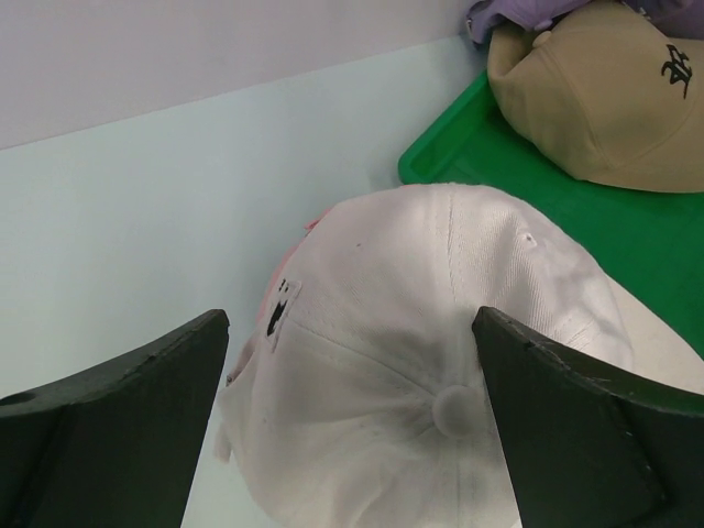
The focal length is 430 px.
1. From the wrist camera, does the white crown at (440, 363) show up left or right of the gripper?
A: right B: left
A
